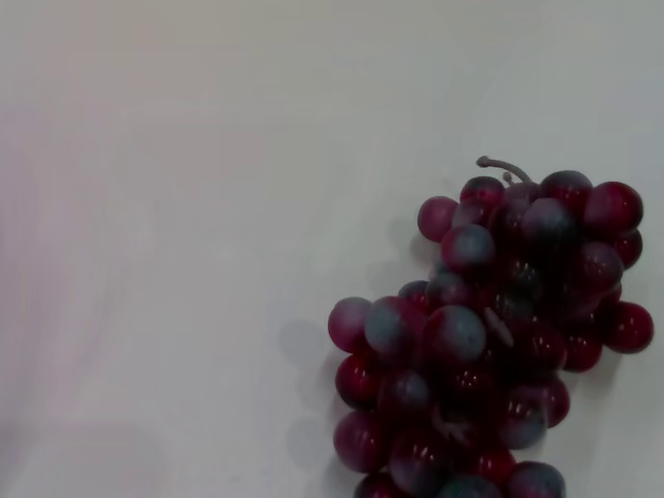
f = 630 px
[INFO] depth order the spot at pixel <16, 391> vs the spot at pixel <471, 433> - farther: spot at pixel <16, 391>
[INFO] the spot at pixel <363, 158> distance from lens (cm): 28
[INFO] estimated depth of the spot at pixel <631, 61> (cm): 30
